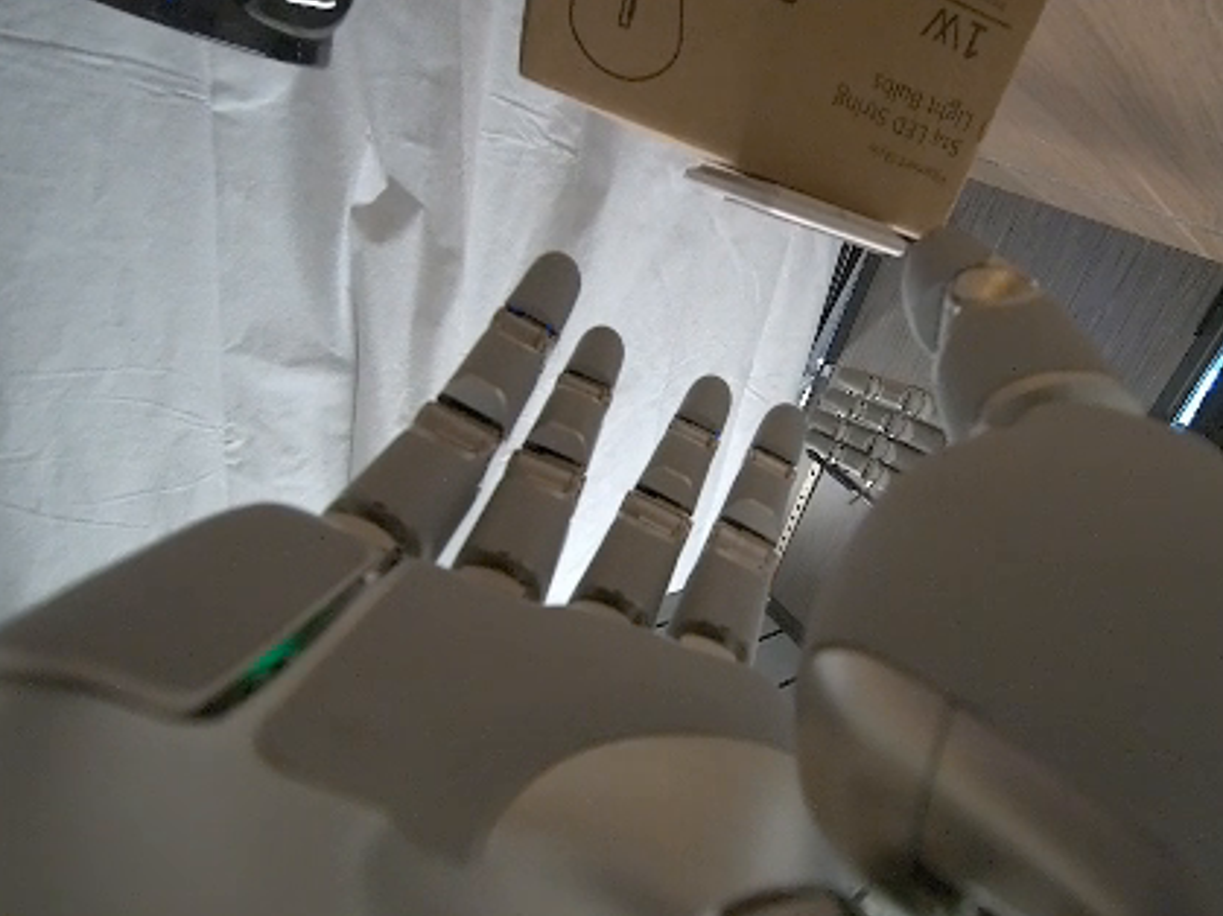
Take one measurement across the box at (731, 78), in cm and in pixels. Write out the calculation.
Real size ≈ 15.2 cm
Edges: (529, 78), (1008, 78)
Size in pixels = 1008 − 529 = 479 px
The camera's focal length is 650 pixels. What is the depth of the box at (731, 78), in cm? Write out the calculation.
Depth = focal length × real size ÷ size in pixels = 650 × 15.2 ÷ 479 = 20.6 cm
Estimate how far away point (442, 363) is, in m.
0.745
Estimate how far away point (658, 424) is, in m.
1.055
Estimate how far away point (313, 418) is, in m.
0.713
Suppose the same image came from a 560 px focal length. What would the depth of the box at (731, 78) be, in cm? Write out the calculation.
Depth = focal length × real size ÷ size in pixels = 560 × 15.2 ÷ 479 = 17.8 cm
